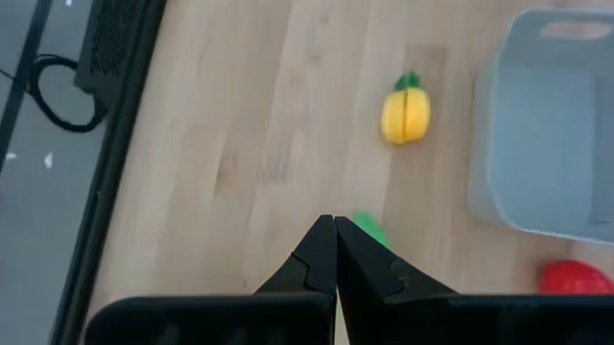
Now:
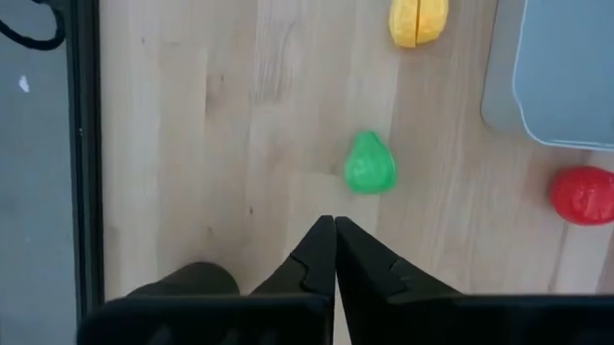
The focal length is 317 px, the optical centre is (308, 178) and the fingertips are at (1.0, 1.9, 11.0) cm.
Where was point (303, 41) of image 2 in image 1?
[307, 132]
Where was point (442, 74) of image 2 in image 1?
[429, 169]
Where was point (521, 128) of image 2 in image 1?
[495, 211]
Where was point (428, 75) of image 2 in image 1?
[416, 169]
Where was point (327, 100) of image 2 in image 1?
[326, 182]
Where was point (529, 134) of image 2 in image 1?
[505, 219]
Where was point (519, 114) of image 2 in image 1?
[493, 199]
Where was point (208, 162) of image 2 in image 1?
[210, 231]
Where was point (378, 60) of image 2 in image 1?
[372, 153]
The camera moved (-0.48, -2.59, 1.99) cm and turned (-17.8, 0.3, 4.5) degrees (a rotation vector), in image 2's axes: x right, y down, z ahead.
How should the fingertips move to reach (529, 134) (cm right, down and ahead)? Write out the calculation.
In image 1: (505, 219)
Lens distortion: small
Corrected for the turn = (505, 219) rotated by (17.8, -0.3, -4.5) degrees = (505, 104)
Parallax in y = 104 - 134 = -30 px
Pixels from centre = 104 - 178 = -74 px
Depth = (focal length * move down - pixels from centre * move ahead) / parallax = (317 * (-2.59) - (-74) * 1.99) / (-30) = (-821.03 - (-147.26)) / (-30) = -673.77 / (-30) = 22.5 cm
Right of the camera ~ 15.9 cm
Down from the camera ~ -3.1 cm
Offset = (right, down, depth) - fingertips = (15.9, -3.1, 22.5) - (1.0, 1.9, 11.0) = (14.9, -5.0, 11.5) cm
Between the fingers? no
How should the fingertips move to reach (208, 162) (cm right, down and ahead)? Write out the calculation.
In image 1: (210, 231)
Lens distortion: small
Corrected for the turn = (210, 231) rotated by (17.8, -0.3, -4.5) degrees = (209, 139)
Parallax in y = 139 - 162 = -23 px
Pixels from centre = 139 - 178 = -39 px
Depth = (focal length * move down - pixels from centre * move ahead) / parallax = (317 * (-2.59) - (-39) * 1.99) / (-23) = (-821.03 - (-77.61)) / (-23) = -743.42 / (-23) = 32.3 cm
Right of the camera = (x - centre x) * depth / focal length = (208 - 308) * 32.3 / 317 = -10.2 cm
Down from the camera = (y - centre y) * depth / focal length = (162 - 178) * 32.3 / 317 = -1.6 cm
Offset = (right, down, depth) - fingertips = (-10.2, -1.6, 32.3) - (1.0, 1.9, 11.0) = (-11.2, -3.5, 21.3) cm
Between the fingers? no
